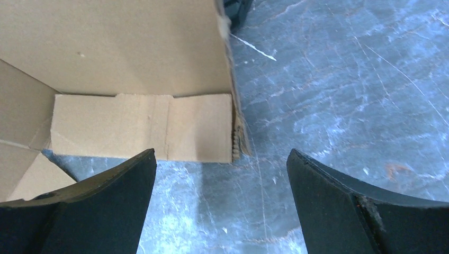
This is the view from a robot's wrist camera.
whats the distance to the box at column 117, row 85 from the gripper fingers
Measure in cm. Leave out the unit. 12.1
